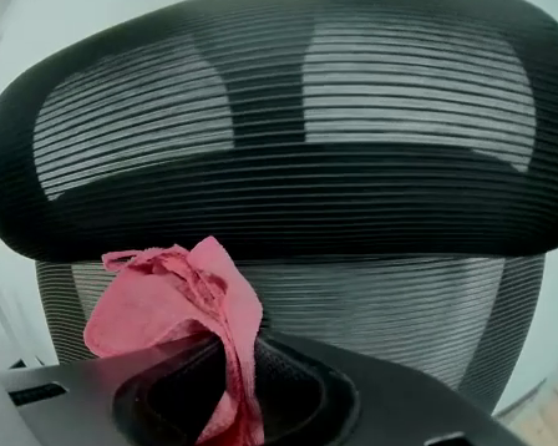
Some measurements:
[request] Does the spot at pixel (156,364) sit beyond the 2 cm mark from the camera?
[reply] yep
[request] From this vantage point, how far off is the spot at pixel (302,376) in centimetres? Just the number.
[reply] 6.1
[request] Is it the spot at pixel (328,390) or the spot at pixel (328,350) that's closer to the camera?
[reply] spot at pixel (328,390)
